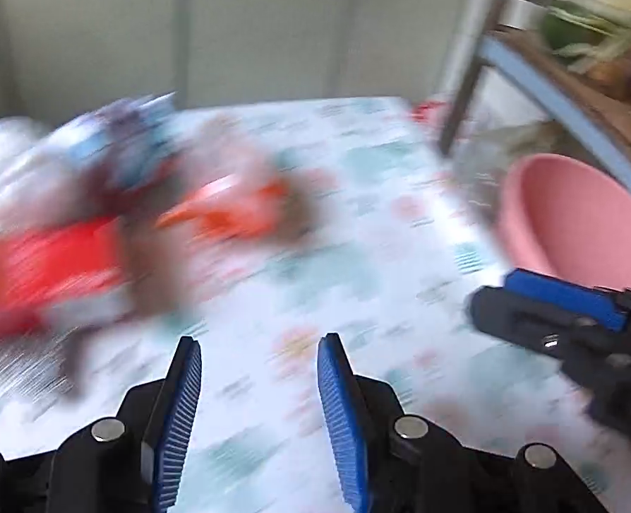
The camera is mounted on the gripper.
Give me the direct distance from point (96, 307) to point (301, 392).
A: 22.0 cm B: 14.8 cm C: 6.7 cm D: 9.9 cm
D
Is point (544, 362) less than 36 cm out from the lens?
A: Yes B: No
A
How far from the camera would you say point (233, 3) is?
A: 170.7 cm B: 352.0 cm C: 82.8 cm D: 725.9 cm
C
Is point (96, 307) more distant from the camera than 34 cm?
A: No B: Yes
A
How distant is point (544, 362) from point (204, 95)?
A: 20.7 cm B: 97.5 cm C: 211.7 cm D: 44.9 cm
B
Straight-line distance, point (351, 10) to point (363, 251)?
A: 91.2 cm B: 41.8 cm C: 199.1 cm
A
What distance separates point (351, 10) from the camera?
A: 94.5 cm B: 155.3 cm C: 255.2 cm
A
Out of point (363, 251) and point (204, 95), which is closer in?
A: point (363, 251) B: point (204, 95)
A
